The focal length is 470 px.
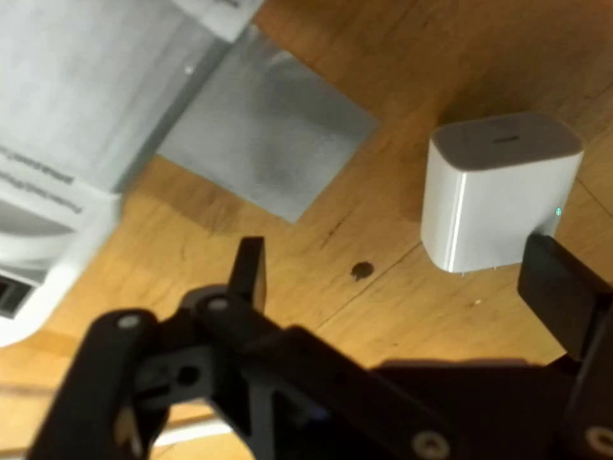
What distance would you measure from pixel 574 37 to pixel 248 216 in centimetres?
11.5

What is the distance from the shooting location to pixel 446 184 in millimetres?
137

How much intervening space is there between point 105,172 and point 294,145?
0.057 meters

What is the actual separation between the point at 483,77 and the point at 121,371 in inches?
4.96

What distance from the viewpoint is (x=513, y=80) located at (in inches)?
5.64

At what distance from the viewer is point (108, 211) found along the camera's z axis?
119 mm

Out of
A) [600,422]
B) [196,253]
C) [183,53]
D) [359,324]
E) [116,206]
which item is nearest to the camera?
[600,422]

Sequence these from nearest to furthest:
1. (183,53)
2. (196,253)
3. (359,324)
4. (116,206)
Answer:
(183,53) < (116,206) < (196,253) < (359,324)

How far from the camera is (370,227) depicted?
0.571 feet

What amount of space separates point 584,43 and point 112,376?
154 millimetres

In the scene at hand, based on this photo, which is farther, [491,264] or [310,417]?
[491,264]

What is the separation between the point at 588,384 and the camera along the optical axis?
84mm

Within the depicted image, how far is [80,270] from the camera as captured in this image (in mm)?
127

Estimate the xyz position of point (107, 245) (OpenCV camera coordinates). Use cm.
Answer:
(-6.7, 0.5, 16.0)

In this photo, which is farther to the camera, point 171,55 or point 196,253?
point 196,253

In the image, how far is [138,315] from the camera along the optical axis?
104 millimetres

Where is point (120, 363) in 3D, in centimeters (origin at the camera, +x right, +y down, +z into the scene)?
(-3.5, 2.5, 9.0)

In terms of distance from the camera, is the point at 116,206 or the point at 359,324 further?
the point at 359,324

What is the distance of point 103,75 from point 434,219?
10.2 centimetres

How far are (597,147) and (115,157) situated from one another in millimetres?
159

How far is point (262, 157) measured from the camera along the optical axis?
0.481ft

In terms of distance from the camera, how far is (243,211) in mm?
160

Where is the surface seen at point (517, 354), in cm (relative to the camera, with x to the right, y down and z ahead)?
(11.5, 6.8, 25.3)
